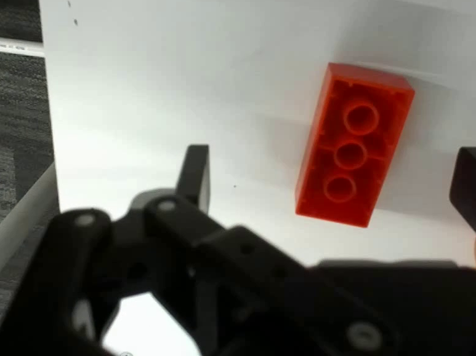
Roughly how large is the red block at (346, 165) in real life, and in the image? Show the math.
Real size ≈ 6.6 cm
Edges: (332, 221), (373, 70)
Size in the image = √((373 − 332)² + (221 − 70)²) = 156 px
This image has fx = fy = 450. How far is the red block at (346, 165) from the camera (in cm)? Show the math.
Depth = focal length × real size / size in the image = 450 × 6.6 / 156 = 19.0 cm
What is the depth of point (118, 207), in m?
0.232
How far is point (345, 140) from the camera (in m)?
0.180
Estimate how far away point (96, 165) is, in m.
0.222
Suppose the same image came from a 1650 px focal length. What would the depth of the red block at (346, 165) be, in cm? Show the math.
Depth = focal length × real size / size in the image = 1650 × 6.6 / 156 = 69.8 cm
